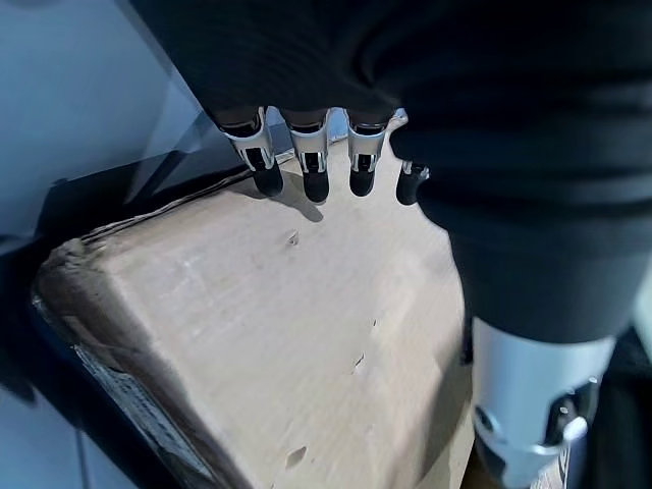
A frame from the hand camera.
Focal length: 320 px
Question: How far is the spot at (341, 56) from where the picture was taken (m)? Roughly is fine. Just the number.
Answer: 0.06

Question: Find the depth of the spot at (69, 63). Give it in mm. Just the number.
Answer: 109

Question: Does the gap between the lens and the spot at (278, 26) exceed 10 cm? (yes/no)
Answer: No

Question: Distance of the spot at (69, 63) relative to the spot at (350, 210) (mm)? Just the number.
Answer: 142

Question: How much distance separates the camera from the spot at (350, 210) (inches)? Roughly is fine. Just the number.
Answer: 8

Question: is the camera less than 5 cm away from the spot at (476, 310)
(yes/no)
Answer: No

